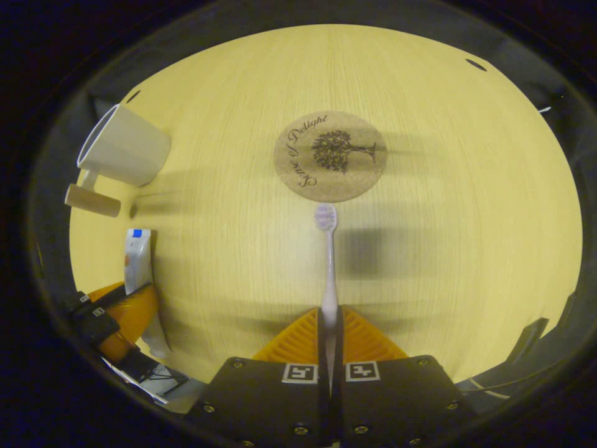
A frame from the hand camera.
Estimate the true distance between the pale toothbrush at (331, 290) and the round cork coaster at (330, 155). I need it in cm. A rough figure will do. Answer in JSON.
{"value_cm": 13}
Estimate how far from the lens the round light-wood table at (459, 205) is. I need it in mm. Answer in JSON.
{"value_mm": 146}
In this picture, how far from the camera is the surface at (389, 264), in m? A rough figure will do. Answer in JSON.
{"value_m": 0.15}
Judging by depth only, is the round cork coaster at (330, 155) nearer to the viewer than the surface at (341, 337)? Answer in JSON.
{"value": false}
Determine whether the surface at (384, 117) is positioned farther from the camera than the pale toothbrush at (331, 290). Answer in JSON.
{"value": true}
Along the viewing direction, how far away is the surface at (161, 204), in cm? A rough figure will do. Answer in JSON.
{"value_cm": 21}
